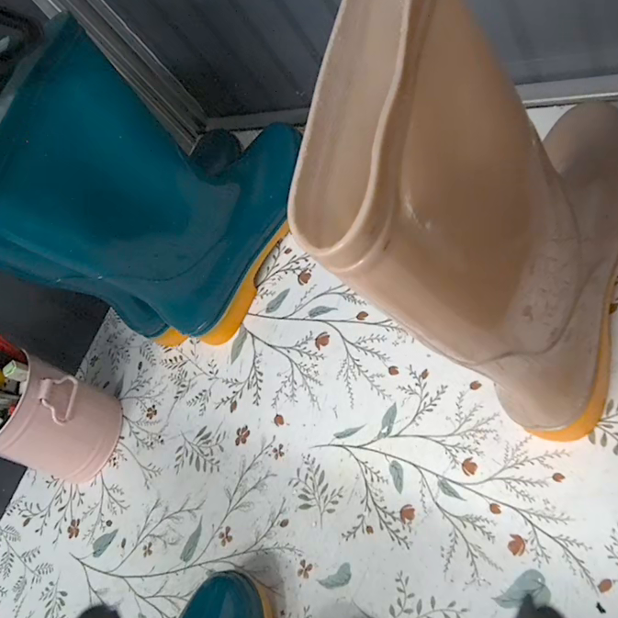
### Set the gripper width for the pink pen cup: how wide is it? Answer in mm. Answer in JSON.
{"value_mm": 103}

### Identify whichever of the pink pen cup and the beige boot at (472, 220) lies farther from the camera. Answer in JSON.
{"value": "pink pen cup"}

